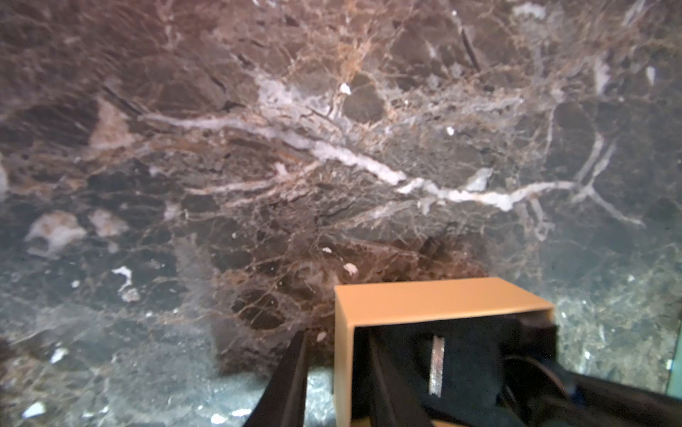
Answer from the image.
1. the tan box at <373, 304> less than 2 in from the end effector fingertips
Yes.
